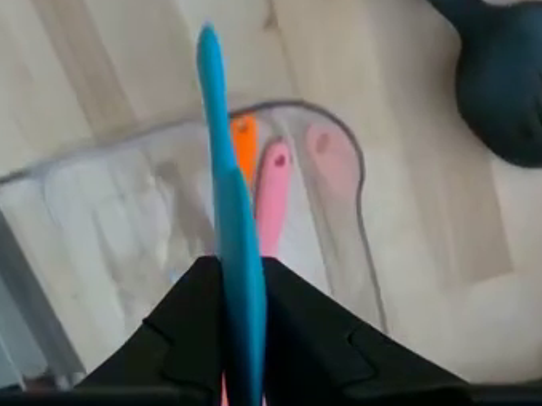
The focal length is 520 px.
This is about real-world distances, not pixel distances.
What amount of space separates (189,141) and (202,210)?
0.041 meters

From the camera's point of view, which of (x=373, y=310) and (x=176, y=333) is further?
(x=373, y=310)

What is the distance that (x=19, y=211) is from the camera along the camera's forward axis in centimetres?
29.0

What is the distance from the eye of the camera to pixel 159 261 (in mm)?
309

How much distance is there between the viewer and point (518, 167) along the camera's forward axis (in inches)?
12.11

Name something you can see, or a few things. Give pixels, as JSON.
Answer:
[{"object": "clear tray", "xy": [154, 216]}, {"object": "teal utensil", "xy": [231, 246]}]

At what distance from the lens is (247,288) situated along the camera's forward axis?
0.079 metres

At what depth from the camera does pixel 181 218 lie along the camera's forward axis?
30.2 cm

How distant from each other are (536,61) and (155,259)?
22.4 cm

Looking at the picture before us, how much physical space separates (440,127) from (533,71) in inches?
2.03

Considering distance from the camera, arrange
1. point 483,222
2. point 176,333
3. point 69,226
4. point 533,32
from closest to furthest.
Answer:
point 176,333, point 533,32, point 69,226, point 483,222

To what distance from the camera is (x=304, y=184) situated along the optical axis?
11.99 inches

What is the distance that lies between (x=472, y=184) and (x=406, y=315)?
0.293ft

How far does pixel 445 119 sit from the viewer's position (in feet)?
0.990

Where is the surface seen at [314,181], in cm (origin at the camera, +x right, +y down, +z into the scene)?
(2.3, -1.2, 30.5)

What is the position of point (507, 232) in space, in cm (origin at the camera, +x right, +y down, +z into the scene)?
(13.7, 1.7, 32.8)

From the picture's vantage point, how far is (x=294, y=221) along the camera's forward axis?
311mm

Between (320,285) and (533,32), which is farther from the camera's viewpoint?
(320,285)
